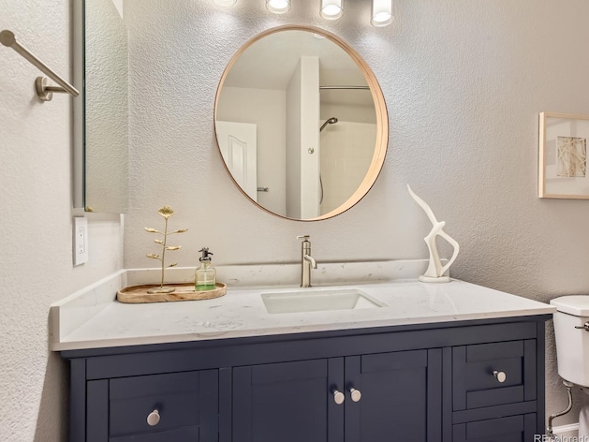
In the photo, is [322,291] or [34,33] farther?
[322,291]

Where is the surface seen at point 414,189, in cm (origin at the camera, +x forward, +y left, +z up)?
(164, -55, 14)

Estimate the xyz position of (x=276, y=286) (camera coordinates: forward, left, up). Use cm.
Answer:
(147, 7, -27)

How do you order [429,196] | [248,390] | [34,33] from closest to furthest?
[34,33] < [248,390] < [429,196]

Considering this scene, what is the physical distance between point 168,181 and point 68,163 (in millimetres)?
494

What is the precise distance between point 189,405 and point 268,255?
2.32 ft

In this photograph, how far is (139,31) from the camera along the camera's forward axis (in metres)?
1.39

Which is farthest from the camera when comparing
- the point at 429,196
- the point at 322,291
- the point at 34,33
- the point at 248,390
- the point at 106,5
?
the point at 429,196

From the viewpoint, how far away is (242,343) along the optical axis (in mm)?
912

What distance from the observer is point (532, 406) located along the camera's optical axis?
1117 millimetres

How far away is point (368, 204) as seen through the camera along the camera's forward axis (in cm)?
159

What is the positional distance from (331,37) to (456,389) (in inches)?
56.4

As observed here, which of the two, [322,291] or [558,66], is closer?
[322,291]

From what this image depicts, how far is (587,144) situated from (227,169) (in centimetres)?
183

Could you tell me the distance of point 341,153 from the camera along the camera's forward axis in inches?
61.7

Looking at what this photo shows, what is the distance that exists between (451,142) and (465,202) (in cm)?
29

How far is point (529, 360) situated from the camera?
3.66ft

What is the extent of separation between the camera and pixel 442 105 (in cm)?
167

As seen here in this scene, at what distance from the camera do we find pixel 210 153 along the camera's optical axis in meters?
1.44

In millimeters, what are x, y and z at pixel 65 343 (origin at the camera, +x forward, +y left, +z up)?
(818, 529, -282)

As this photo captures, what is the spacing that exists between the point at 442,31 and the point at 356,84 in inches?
20.7

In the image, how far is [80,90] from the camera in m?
0.94

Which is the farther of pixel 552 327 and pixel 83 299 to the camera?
pixel 552 327
